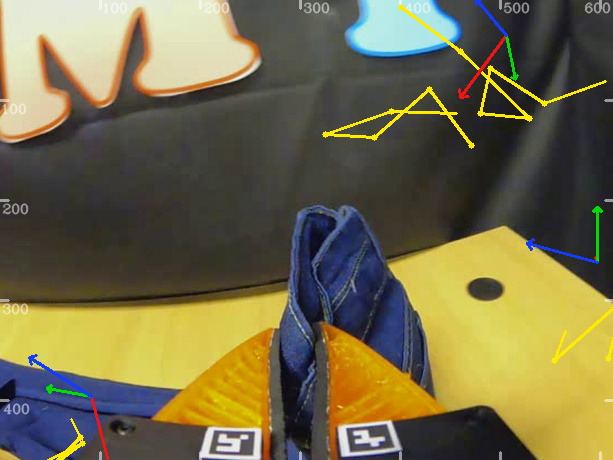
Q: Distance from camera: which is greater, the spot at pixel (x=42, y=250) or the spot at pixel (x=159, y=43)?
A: the spot at pixel (x=42, y=250)
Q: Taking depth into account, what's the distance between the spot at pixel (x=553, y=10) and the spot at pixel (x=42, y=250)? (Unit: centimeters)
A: 95.2 centimeters
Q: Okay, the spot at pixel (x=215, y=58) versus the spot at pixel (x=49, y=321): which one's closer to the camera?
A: the spot at pixel (x=215, y=58)
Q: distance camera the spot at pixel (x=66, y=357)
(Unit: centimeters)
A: 37.4 centimeters
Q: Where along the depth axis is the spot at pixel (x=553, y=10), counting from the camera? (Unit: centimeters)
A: 36.9 centimeters
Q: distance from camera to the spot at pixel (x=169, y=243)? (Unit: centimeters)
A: 46.7 centimeters
